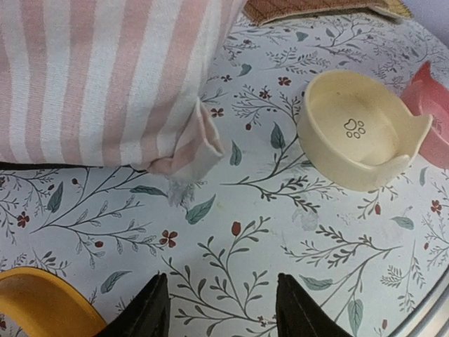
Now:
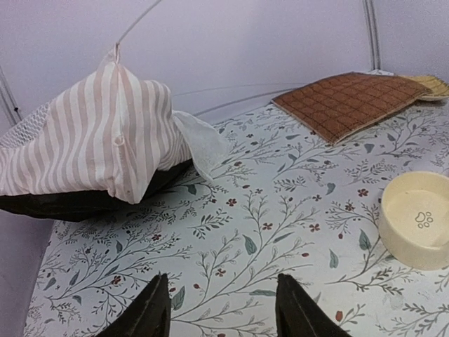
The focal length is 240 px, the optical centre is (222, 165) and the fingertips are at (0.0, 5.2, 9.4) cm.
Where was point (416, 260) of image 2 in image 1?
[339, 175]
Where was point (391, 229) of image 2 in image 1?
[313, 131]
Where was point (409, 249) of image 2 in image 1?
[332, 159]
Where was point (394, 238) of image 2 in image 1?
[315, 141]
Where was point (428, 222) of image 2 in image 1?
[359, 133]
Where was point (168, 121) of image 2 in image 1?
out of view
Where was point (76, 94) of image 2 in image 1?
out of view
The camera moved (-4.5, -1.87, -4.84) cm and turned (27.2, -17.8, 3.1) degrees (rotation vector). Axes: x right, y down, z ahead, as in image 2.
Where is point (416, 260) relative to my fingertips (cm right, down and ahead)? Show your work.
Same point in image 1: (339, 175)
Lens distortion: too large to triangulate
Depth ≈ 17.5 cm
Right of the camera ≈ 19.8 cm
Down from the camera ≈ 9.8 cm
From the fingertips = (right, down, depth) - fingertips = (19.8, 9.8, 17.5) - (0.0, 5.2, 9.4) = (19.8, 4.6, 8.1) cm
Would the fingertips close on that exact spot? no
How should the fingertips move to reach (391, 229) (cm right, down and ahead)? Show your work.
Same point in image 1: (313, 131)
Lens distortion: too large to triangulate
Depth ≈ 19.9 cm
Right of the camera ≈ 17.5 cm
Down from the camera ≈ 6.7 cm
From the fingertips = (right, down, depth) - fingertips = (17.5, 6.7, 19.9) - (0.0, 5.2, 9.4) = (17.5, 1.5, 10.5) cm
Would the fingertips close on that exact spot? no
